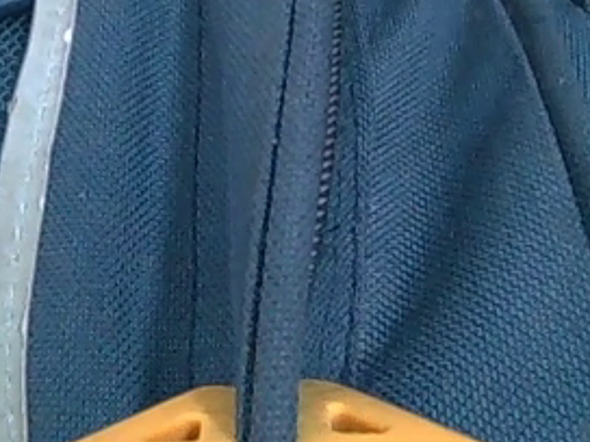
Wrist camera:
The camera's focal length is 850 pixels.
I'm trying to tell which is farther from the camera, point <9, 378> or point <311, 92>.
point <9, 378>
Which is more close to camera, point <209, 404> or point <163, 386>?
point <209, 404>
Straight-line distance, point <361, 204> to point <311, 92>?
1.2 inches
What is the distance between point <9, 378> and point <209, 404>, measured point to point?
1.6 inches
